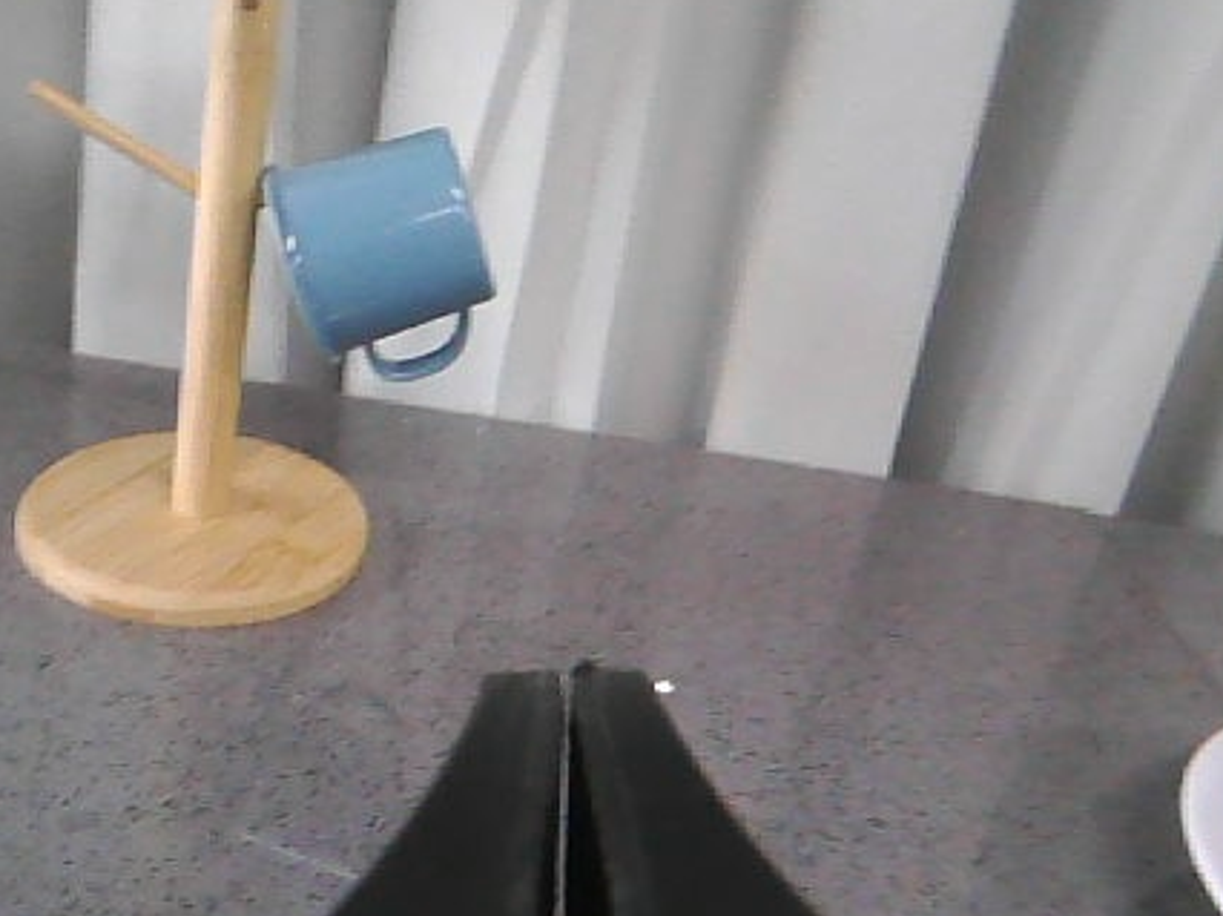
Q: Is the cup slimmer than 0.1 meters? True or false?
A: True.
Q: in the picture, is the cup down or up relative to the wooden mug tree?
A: Up.
